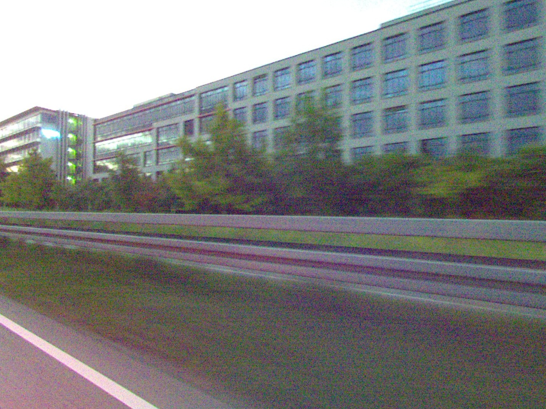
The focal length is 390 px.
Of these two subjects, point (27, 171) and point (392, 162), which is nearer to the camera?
point (392, 162)

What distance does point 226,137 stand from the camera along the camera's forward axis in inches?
1298

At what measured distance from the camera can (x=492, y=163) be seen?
25.3m

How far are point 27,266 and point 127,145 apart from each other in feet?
204

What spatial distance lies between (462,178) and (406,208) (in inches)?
154

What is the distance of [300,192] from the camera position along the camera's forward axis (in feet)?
88.0

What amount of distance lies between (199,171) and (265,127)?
16.0 metres

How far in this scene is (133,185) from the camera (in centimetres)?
4255

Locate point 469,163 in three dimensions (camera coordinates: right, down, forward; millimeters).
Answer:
(12619, -2589, 24958)

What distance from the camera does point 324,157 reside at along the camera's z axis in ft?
88.6

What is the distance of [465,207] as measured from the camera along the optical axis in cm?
2458

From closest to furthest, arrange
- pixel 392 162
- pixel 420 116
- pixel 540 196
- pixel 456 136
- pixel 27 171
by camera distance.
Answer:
pixel 540 196
pixel 392 162
pixel 456 136
pixel 420 116
pixel 27 171

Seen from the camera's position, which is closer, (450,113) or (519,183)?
(519,183)

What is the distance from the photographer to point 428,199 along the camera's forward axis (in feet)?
83.3

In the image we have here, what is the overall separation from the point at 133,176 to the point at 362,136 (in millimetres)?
24861

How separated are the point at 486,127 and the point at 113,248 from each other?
32967mm

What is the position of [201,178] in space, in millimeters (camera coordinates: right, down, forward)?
(-6110, -2177, 33003)

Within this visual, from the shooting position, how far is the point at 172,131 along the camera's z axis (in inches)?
2345

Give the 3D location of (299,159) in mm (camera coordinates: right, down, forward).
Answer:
(1991, -3293, 28684)

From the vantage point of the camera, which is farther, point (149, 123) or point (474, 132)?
point (149, 123)

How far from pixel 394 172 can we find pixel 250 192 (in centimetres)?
1239

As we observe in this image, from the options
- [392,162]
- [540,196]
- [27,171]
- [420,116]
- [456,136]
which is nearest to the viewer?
[540,196]

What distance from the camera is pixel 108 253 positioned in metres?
8.20
